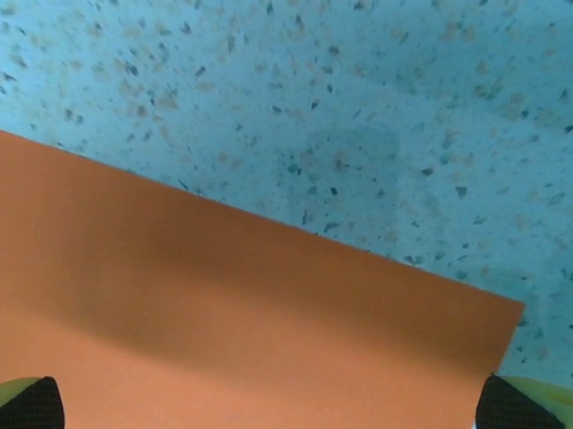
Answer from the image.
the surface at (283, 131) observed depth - 4.1 inches
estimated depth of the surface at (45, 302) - 4.5 inches
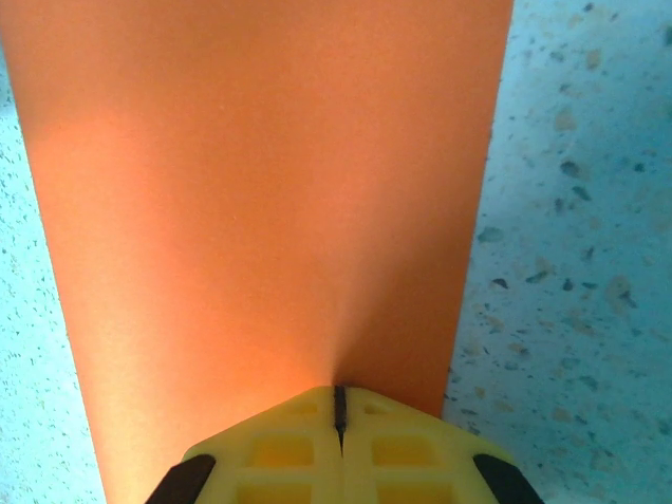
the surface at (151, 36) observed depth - 3.4 inches
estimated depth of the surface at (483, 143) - 2.5 inches
